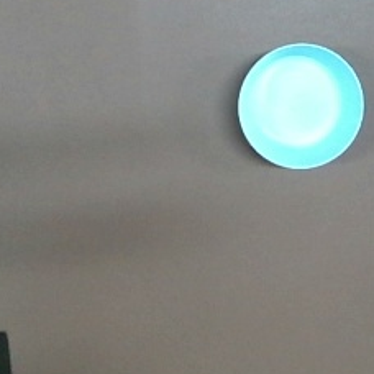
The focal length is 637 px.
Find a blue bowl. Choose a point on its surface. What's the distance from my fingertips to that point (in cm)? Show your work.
Where the fingertips would meet: pixel (198, 340), depth ~ 16.4 cm
Blue bowl: pixel (301, 108), depth ~ 64.5 cm
Forward = object depth - fingertip depth = 64.5 - 16.4 = 48.1 cm
Right of the fingertips ~ 7.2 cm
Down from the fingertips ~ -6.0 cm
Total distance = sqrt(forward**2 + right**2 + down**2) = sqrt(48.1**2 + 7.2**2 + (-6.0)**2) = 49.0 cm
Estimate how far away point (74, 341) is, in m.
0.67
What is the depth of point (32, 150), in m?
0.65
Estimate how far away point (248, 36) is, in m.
0.64
